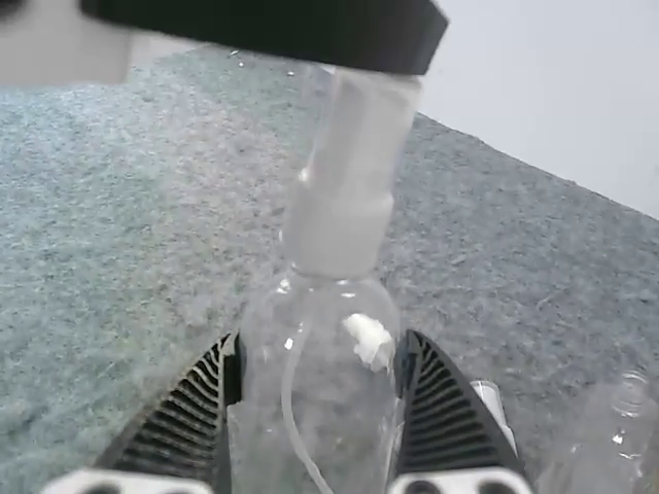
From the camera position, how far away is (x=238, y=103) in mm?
453

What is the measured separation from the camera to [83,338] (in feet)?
0.812

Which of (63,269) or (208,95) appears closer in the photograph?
(63,269)

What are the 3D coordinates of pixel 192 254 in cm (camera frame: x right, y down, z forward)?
(-9.4, 0.4, 29.8)

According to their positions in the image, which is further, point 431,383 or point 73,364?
point 73,364

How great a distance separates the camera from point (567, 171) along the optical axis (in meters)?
0.424

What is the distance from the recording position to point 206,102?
1.479 feet

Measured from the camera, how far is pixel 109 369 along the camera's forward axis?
234 mm

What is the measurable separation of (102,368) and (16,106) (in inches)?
12.51

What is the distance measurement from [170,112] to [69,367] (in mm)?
272

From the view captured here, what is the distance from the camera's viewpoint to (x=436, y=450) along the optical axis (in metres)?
0.085

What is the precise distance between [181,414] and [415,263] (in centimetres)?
23.5

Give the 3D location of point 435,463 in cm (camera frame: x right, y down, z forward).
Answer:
(1.7, 3.8, 8.2)

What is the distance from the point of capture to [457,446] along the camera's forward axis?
86mm

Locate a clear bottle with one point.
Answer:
(320, 413)

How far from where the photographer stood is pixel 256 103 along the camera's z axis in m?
0.455

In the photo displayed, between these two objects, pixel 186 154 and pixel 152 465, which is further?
pixel 186 154

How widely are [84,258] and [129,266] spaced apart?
29 millimetres
